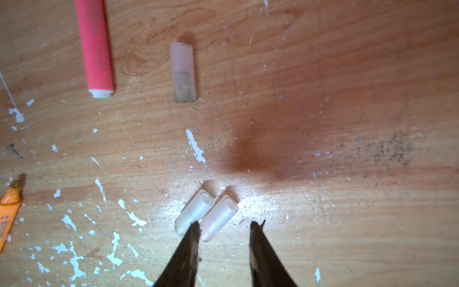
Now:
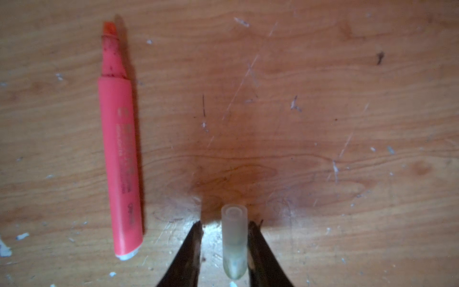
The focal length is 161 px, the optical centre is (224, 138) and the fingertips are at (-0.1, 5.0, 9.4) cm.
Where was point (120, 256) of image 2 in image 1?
[92, 90]
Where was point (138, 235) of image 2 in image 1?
[107, 79]
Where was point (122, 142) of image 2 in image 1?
out of view
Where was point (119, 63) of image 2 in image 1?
out of view
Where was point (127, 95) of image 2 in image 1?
out of view
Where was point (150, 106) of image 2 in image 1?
out of view
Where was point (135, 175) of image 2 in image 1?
[101, 23]
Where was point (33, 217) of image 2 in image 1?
[36, 84]
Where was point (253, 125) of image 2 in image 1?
out of view
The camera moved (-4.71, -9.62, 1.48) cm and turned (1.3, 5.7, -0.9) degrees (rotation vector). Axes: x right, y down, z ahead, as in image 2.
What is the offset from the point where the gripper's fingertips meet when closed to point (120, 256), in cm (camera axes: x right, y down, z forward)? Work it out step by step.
In image 1: (92, 90)
Lens distortion: small
Corrected for the turn = (92, 90) rotated by (-1.3, -5.7, 0.9) degrees = (65, 87)
Shift in y = 87 − 256 = -169 px
Pixels from centre = 87 − 138 = -51 px
Depth = (focal length × move down − pixels from centre × move ahead) ÷ shift = (161 × (-9.62) − (-51) × 1.48) ÷ (-169) = (-1548.82 − (-75.48)) ÷ (-169) = -1473.34 ÷ (-169) = 8.7 cm
Right of the camera ≈ -5.6 cm
Down from the camera ≈ 6.0 cm
From the fingertips = (right, down, depth) − fingertips = (-5.6, 6.0, 8.7) − (-0.1, 5.0, 9.4) = (-5.5, 1.0, -0.7) cm
Would closing now pinch that exact spot? no
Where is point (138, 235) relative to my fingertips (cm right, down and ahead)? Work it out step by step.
In image 1: (107, 79)
Lens distortion: small
Corrected for the turn = (107, 79) rotated by (-1.3, -5.7, 0.9) degrees = (83, 76)
Shift in y = 76 − 235 = -159 px
Pixels from centre = 76 − 138 = -62 px
Depth = (focal length × move down − pixels from centre × move ahead) ÷ shift = (161 × (-9.62) − (-62) × 1.48) ÷ (-159) = (-1548.82 − (-91.76)) ÷ (-159) = -1457.06 ÷ (-159) = 9.2 cm
Right of the camera ≈ -4.9 cm
Down from the camera ≈ 5.2 cm
From the fingertips = (right, down, depth) − fingertips = (-4.9, 5.2, 9.2) − (-0.1, 5.0, 9.4) = (-4.8, 0.2, -0.2) cm
Would closing now pinch that exact spot? maybe
